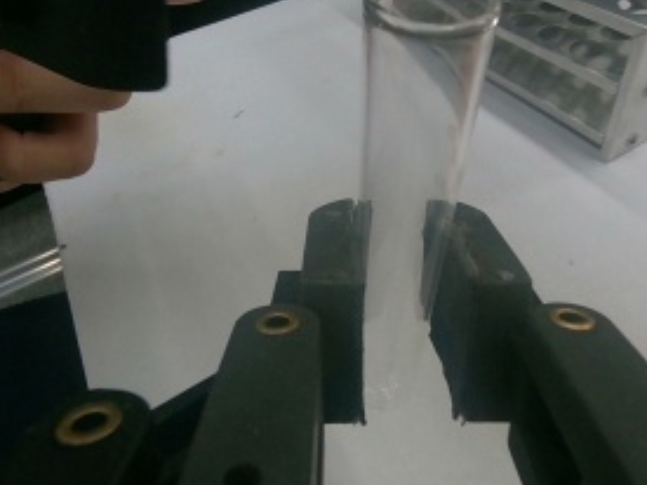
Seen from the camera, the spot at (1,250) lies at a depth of 1292mm.
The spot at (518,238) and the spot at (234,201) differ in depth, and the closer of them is the spot at (518,238).
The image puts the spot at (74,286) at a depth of 271mm.
